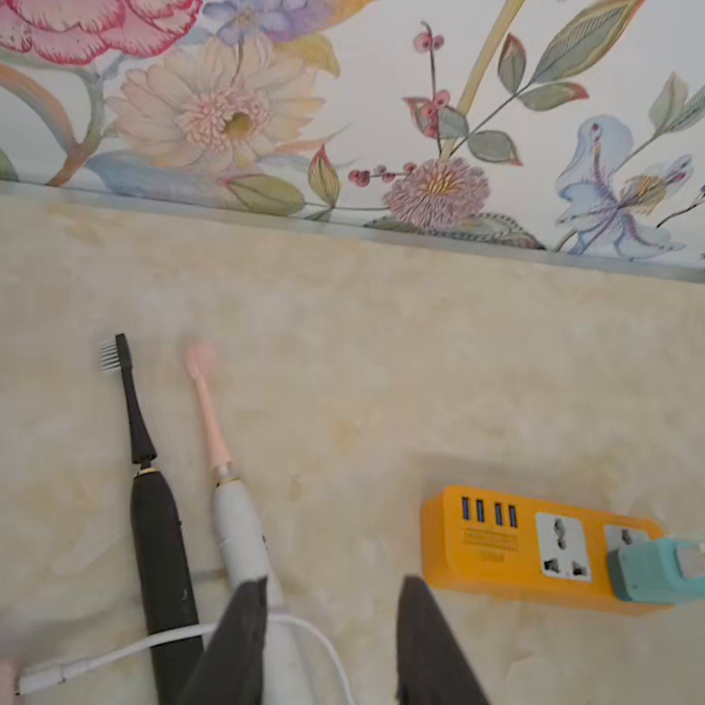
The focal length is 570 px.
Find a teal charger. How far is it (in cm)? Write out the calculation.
Location: (662, 570)
Opposite edges: (660, 539), (672, 604)
Apparent span = √((672 - 660)² + (604 - 539)²) = 66 px
True span ≈ 3.6 cm
Distance = focal length × true span / apparent span = 570 × 3.6 / 66 = 31.1 cm
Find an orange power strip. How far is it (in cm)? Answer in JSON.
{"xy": [504, 545], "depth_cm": 33.1}
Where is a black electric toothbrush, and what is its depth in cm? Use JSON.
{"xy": [159, 542], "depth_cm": 28.4}
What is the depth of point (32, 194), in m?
0.403
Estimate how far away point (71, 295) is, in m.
0.361
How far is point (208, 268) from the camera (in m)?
0.403
